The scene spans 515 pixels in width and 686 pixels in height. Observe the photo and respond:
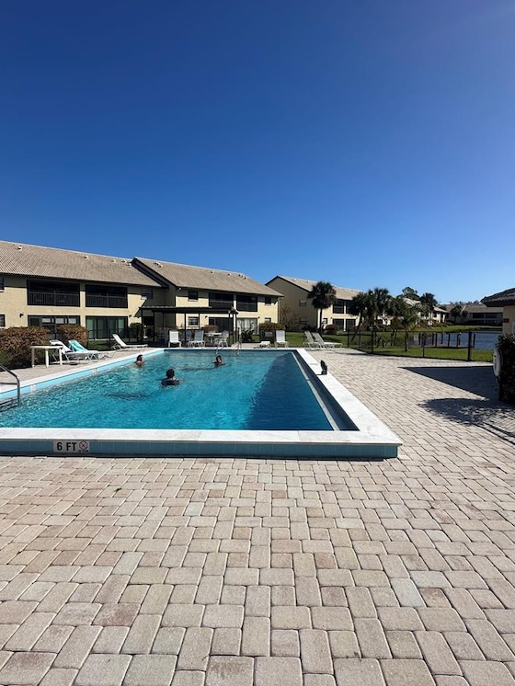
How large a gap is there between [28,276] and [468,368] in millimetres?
29075

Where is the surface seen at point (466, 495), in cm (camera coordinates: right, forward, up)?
(231, 403, -168)

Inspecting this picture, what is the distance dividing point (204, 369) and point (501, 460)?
13126mm

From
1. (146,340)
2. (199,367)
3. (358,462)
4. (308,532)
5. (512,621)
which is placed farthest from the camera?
(146,340)

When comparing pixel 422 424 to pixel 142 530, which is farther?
pixel 422 424

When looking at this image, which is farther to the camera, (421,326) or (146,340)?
(421,326)

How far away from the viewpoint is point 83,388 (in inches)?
477

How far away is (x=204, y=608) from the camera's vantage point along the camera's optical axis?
2450 mm

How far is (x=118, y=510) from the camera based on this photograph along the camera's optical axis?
373 cm

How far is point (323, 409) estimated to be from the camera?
907cm

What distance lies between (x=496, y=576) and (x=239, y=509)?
220 cm

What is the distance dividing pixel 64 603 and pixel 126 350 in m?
21.4

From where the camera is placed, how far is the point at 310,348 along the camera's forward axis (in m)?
25.6

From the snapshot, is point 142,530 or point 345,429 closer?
point 142,530

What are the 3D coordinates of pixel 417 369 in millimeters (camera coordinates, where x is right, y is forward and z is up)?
(6796, 15424, -1101)

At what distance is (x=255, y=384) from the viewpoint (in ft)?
43.6

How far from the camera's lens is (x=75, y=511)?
12.2 feet

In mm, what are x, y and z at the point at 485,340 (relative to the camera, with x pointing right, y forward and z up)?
(22852, 36409, 248)

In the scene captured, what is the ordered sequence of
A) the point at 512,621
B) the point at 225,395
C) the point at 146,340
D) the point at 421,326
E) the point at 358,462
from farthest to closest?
the point at 421,326 → the point at 146,340 → the point at 225,395 → the point at 358,462 → the point at 512,621

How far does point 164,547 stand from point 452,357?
20.0 metres

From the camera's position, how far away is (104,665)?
206 centimetres

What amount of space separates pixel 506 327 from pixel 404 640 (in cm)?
1449

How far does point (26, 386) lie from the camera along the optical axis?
10876 mm
